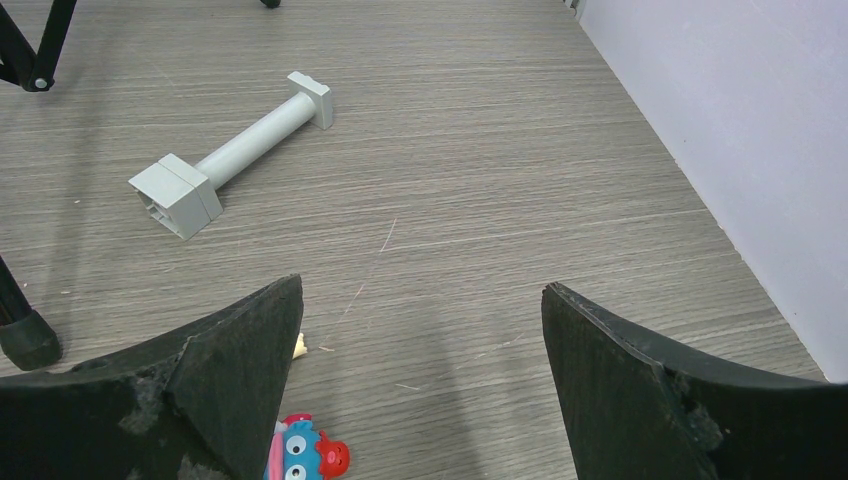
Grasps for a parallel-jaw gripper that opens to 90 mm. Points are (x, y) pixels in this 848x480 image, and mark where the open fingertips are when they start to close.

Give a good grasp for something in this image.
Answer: [[128, 237], [230, 177]]

